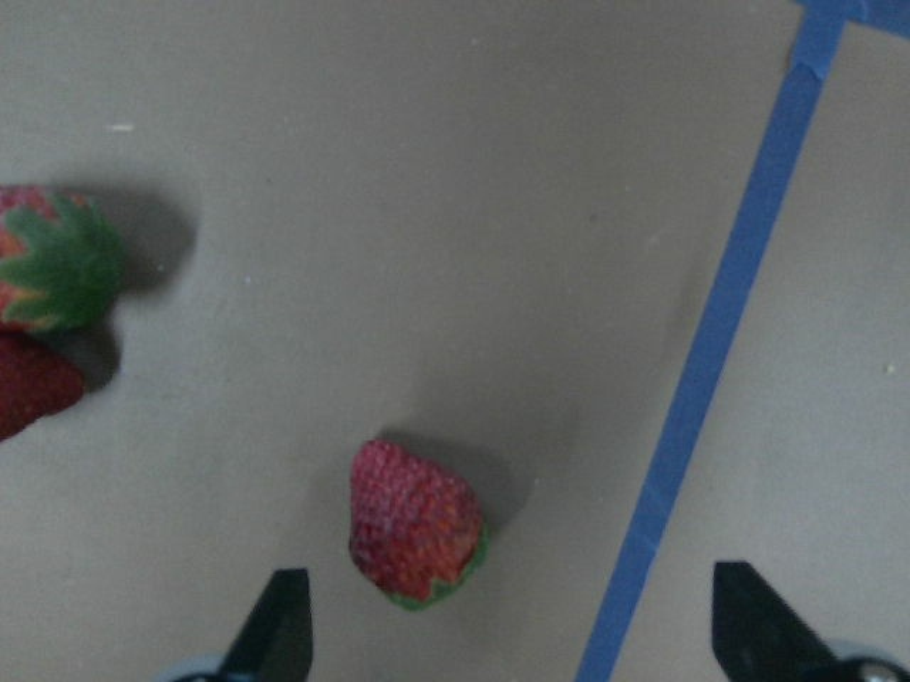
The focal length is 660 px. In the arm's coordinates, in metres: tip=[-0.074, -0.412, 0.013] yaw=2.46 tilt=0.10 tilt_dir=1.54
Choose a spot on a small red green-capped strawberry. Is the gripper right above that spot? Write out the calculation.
Small red green-capped strawberry: pixel (61, 252)
Spot straight below the gripper: (498, 544)
Error right in the image ≈ -0.089 m
Error up in the image ≈ 0.082 m
Image right, in the arm's axes = (cos(yaw), sin(yaw)) = (cos(2.46), sin(2.46)) = (-0.777, 0.630)
Image up, in the arm's axes = (-sin(yaw), cos(yaw)) = (-0.630, -0.777)
Move = error right × image right + error up × image up = -0.089 × (-0.777, 0.630) + 0.082 × (-0.630, -0.777) = (0.017, -0.120) m
Goal = tip + move = (-0.074, -0.412) + (0.017, -0.120) = (-0.057, -0.532) m
Distance to move = √(0.017² + (-0.120)²) = 0.121 m
Lined up (within 0.02 m)? 0.121 ≥ 0.02, so no
